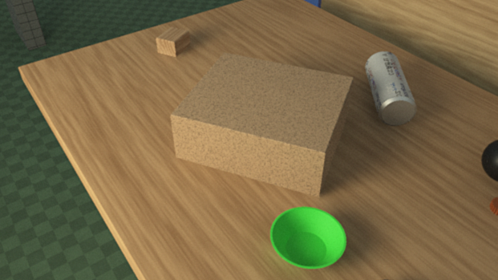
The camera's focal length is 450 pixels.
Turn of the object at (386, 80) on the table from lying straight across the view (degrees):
87
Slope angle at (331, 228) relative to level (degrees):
55
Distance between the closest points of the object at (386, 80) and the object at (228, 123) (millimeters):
40
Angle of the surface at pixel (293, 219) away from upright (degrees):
36
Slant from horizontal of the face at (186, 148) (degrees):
90
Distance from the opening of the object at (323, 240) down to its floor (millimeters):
22
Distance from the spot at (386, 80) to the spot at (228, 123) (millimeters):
264
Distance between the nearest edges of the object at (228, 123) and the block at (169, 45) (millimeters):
144
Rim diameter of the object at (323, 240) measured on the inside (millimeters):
76
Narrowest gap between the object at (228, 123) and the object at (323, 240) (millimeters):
39
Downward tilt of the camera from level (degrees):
41
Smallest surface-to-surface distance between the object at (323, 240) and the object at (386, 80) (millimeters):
208
